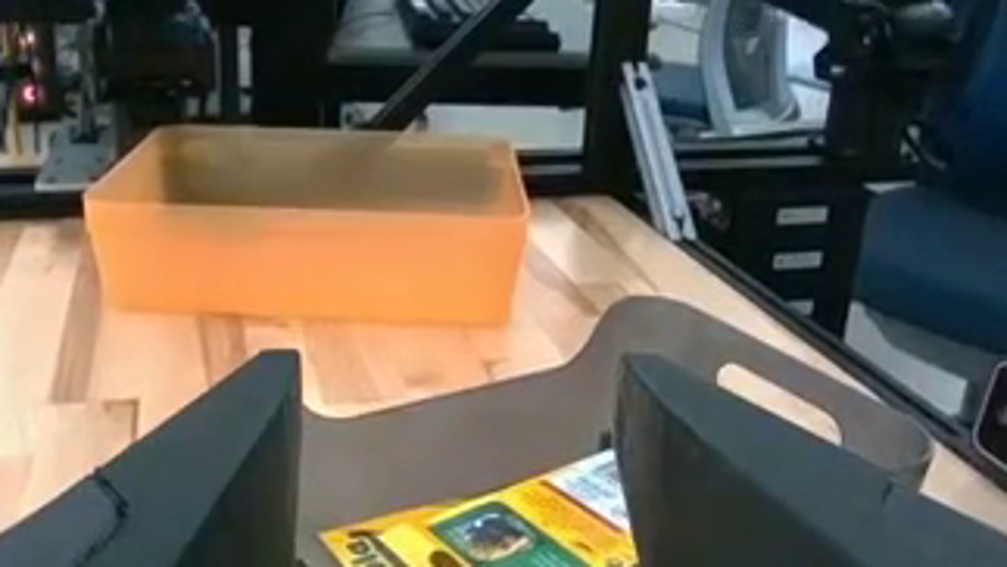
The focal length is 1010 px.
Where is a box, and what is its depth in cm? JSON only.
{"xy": [279, 222], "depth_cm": 55.9}
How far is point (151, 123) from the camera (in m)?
0.759
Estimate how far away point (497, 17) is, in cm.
77.9
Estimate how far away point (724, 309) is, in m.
0.600
